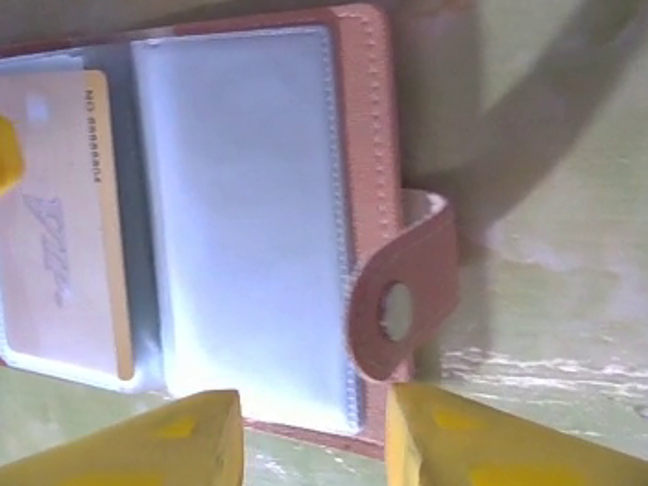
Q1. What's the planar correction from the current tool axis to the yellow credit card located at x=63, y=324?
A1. 2.8 inches left / 2.5 inches down

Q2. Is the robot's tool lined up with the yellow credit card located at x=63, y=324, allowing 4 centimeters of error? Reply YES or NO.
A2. NO

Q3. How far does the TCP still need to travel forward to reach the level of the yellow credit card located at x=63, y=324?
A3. 3.8 inches

